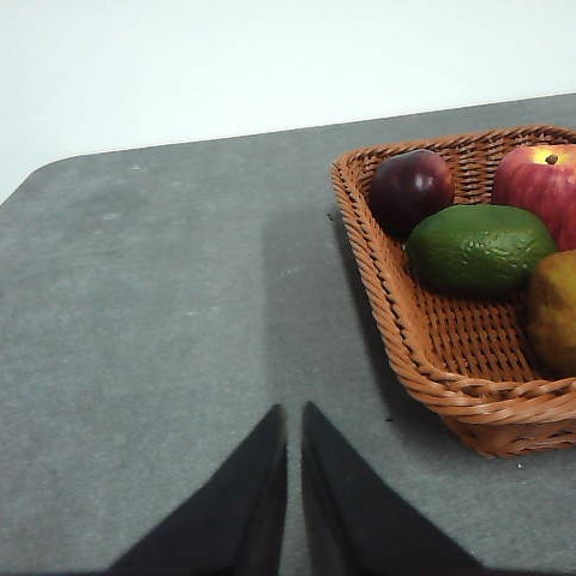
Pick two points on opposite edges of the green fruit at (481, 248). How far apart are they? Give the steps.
Physical span: about 5.6 cm
Edge pixels: (481, 204), (481, 298)
Span in the image = 298 - 204 = 94 px
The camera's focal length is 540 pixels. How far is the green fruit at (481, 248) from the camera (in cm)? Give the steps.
Depth = focal length * physical span / span in the image = 540 * 5.6 / 94 = 32.2 cm
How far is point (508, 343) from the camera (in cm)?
30.3
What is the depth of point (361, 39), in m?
0.652
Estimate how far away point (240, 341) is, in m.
0.344
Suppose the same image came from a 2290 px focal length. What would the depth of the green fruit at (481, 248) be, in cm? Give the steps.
Depth = focal length * physical span / span in the image = 2290 * 5.6 / 94 = 136.4 cm
